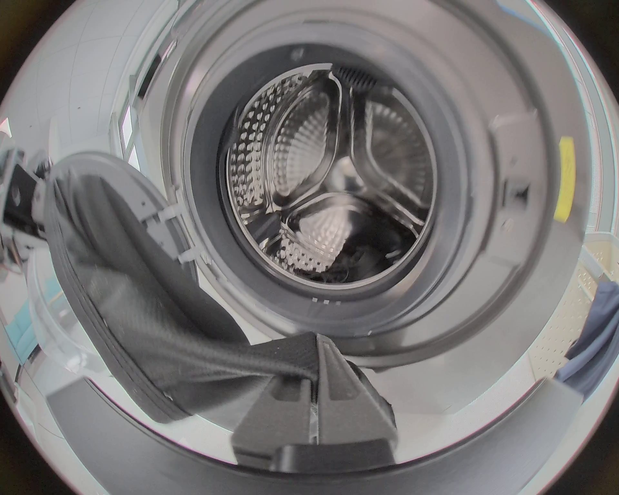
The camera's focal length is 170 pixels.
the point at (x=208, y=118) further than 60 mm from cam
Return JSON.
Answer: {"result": true}
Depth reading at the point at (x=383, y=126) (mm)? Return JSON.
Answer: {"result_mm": 295}
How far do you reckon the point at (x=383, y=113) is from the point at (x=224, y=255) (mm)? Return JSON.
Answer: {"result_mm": 422}
